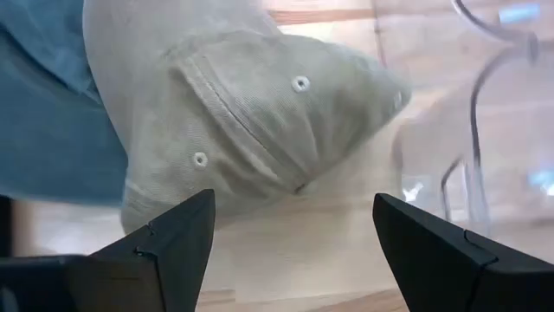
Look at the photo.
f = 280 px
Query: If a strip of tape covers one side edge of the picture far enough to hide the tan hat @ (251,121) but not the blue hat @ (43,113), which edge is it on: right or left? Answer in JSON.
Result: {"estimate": "right"}
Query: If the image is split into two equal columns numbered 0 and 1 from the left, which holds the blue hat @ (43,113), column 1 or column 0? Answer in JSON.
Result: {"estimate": "column 0"}
